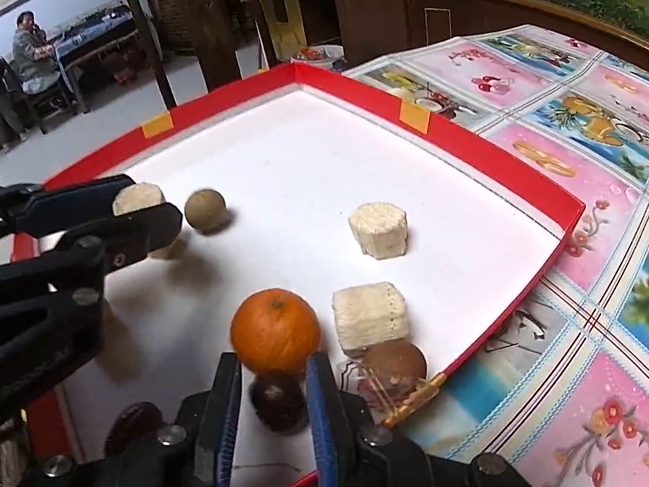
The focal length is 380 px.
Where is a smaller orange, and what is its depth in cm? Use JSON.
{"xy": [276, 332], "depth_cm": 12.9}
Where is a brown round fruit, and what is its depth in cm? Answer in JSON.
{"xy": [399, 360], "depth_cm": 11.6}
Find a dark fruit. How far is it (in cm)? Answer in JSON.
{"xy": [276, 393], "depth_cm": 12.0}
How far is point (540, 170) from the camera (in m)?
0.197
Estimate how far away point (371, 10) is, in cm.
121.6
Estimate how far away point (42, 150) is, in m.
2.537
